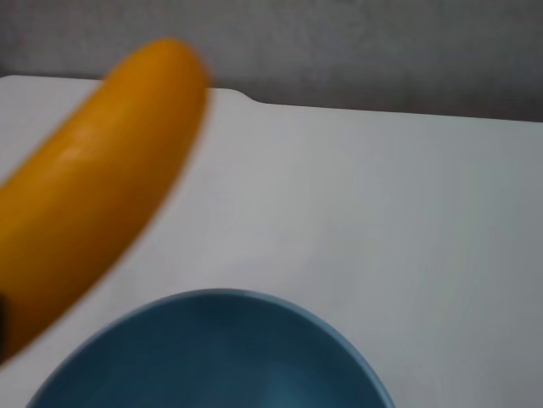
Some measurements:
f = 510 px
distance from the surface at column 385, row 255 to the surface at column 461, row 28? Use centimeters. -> 23.0 centimeters.
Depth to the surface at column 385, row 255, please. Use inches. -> 14.7 inches.
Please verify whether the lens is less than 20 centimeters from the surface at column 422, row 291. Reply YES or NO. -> NO.
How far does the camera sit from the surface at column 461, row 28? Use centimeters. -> 46.3 centimeters.
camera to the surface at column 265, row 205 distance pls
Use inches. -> 17.4 inches.
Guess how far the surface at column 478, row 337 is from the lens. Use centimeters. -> 31.2 centimeters.
